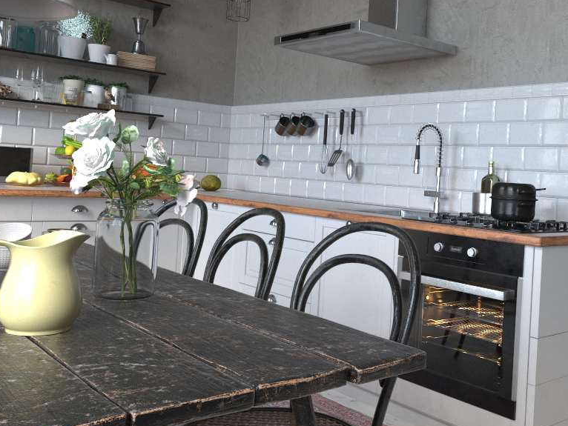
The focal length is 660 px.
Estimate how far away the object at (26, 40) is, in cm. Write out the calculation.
Edges: (24, 25), (24, 51)
Real size ≈ 16.0 cm
Size in the image = 51 - 25 = 26 px
Depth = focal length · real size / size in the image = 660 · 16.0 / 26 = 406.2 cm
